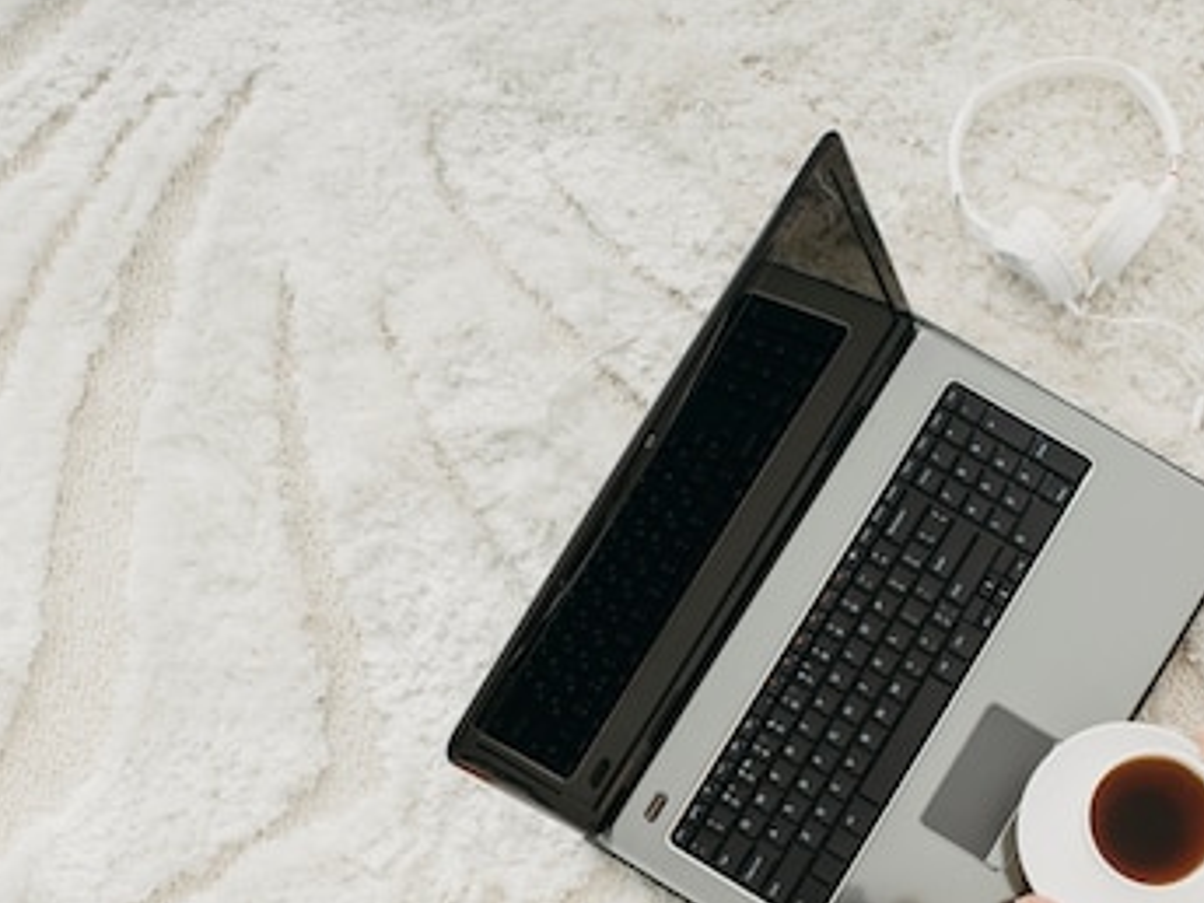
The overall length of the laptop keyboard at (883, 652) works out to 0.3 metres.
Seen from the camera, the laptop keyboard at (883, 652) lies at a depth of 1.8 metres.
